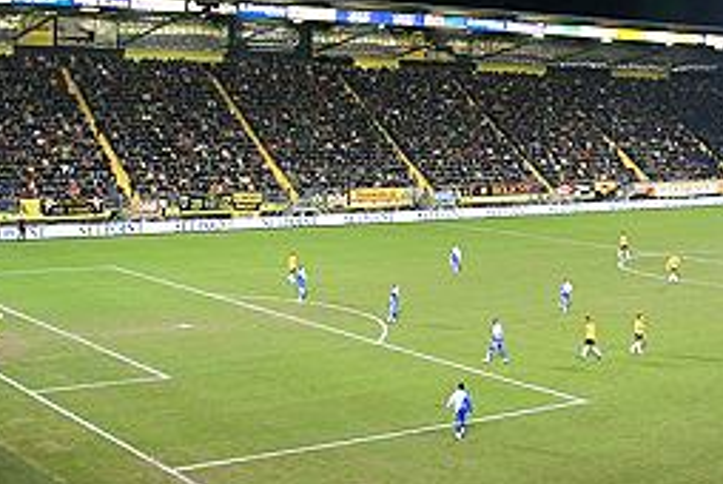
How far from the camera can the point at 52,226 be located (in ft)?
199

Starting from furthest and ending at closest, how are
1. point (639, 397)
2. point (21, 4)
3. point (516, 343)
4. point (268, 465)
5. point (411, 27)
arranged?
point (411, 27), point (21, 4), point (516, 343), point (639, 397), point (268, 465)

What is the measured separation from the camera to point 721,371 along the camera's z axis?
34150mm

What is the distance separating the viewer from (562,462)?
84.5 feet

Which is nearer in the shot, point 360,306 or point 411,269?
point 360,306

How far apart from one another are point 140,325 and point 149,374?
256 inches

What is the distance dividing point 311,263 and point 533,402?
23.6 metres

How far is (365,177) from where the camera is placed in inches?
2910

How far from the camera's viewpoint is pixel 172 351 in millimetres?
35686

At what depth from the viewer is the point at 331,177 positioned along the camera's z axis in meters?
72.8

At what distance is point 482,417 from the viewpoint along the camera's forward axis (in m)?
29.2

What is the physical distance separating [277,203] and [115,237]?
10.8 metres

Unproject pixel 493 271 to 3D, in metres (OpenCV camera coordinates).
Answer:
(5.22, 1.16, 51.46)

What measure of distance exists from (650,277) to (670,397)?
66.4 ft

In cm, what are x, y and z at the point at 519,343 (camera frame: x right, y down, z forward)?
(450, 285, 3729)

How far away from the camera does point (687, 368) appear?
34406mm

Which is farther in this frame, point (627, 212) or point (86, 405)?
point (627, 212)

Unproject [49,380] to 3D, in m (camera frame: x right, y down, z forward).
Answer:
(-7.43, 3.26, 32.05)

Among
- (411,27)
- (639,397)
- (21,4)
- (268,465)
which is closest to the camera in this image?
(268,465)

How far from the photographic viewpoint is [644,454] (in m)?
26.3

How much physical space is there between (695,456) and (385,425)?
6.56 m

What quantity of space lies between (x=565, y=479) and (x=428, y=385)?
786cm

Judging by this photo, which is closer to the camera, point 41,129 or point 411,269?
point 411,269
